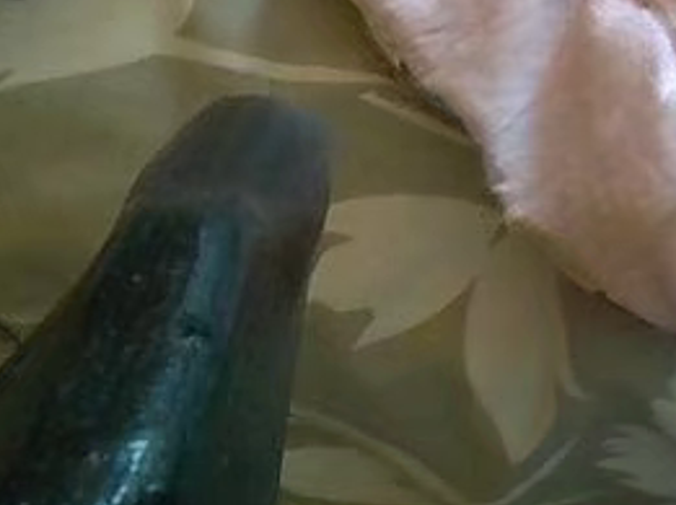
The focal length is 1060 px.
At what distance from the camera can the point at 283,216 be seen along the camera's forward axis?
3.34 inches

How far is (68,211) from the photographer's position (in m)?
0.23

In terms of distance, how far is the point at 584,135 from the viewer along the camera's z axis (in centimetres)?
18.7

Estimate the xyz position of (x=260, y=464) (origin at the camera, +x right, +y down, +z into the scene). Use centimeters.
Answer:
(-0.5, 1.5, 8.0)

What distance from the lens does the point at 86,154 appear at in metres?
0.23

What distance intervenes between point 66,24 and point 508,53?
0.303 feet

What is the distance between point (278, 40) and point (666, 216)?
0.284ft

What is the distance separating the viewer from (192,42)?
218mm

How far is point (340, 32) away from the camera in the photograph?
212 millimetres

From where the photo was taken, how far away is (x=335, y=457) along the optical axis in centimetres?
29.3

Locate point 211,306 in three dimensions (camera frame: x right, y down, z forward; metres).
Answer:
(-0.008, 0.003, 0.068)

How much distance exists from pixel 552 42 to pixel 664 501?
11.8 cm

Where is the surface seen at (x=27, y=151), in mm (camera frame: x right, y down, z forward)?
(-65, -22, 231)

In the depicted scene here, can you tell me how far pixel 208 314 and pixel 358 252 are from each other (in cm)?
15.5

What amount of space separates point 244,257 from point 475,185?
0.462ft

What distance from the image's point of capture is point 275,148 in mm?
96

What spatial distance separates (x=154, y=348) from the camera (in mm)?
65
